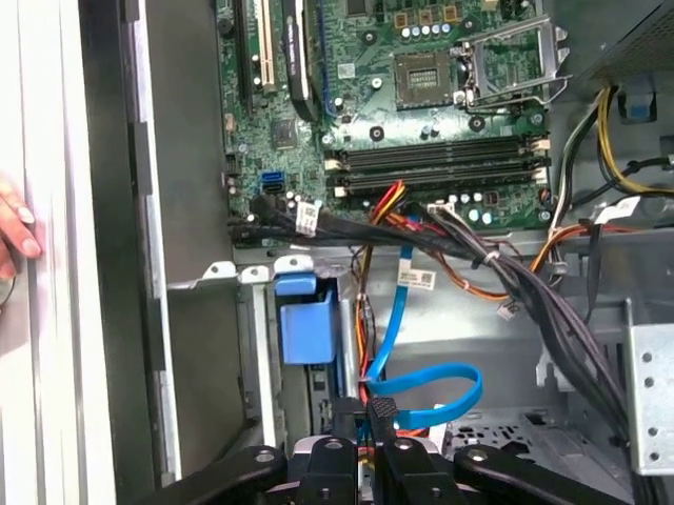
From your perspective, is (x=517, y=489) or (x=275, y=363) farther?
(x=275, y=363)

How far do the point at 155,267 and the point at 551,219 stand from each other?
10.63 inches

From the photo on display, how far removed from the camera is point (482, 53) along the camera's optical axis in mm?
305

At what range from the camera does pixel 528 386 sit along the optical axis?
0.33 meters

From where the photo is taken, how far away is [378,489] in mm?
114

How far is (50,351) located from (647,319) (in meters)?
0.45

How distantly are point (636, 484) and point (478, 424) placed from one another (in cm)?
13.9

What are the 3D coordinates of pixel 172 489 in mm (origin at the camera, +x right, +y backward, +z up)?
(-36, -92, -52)

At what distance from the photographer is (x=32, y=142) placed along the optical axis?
0.37 metres

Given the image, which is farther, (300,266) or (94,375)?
(94,375)

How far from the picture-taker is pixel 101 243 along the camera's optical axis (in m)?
0.18

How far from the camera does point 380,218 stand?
0.26m

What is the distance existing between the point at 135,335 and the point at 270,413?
68 mm

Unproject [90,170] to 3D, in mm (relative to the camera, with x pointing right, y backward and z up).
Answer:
(-104, -176, 37)

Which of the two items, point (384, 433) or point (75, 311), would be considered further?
point (75, 311)

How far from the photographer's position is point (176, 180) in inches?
8.94

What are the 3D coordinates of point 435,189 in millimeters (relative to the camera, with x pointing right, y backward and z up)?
(75, -310, 50)

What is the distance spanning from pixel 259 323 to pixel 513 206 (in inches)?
8.55

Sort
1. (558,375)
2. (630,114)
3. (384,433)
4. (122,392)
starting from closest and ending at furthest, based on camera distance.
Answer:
1. (384,433)
2. (122,392)
3. (558,375)
4. (630,114)

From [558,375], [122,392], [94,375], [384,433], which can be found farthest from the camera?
[94,375]

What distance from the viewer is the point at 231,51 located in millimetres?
331

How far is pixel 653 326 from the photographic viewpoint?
0.17 m

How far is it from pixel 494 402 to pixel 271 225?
0.22 metres
